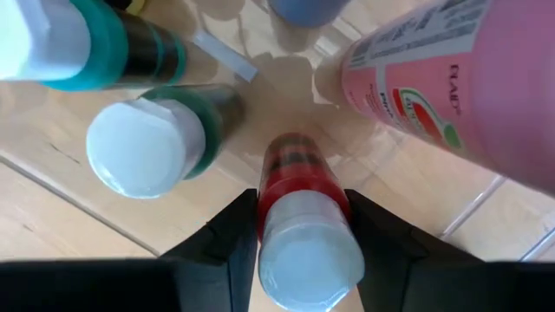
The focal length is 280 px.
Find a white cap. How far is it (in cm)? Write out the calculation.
Position in the image: (145, 135)
Endpoints: (146, 100), (146, 198)
Apparent size = 198 - 100 = 98 px
Real size ~ 2.7 cm
Depth = focal length * real size / apparent size = 280 * 2.7 / 98 = 7.7 cm
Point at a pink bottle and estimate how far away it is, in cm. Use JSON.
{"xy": [449, 73], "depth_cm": 5.8}
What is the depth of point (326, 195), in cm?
8.9
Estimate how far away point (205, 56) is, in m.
0.167
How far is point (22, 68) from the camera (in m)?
0.073
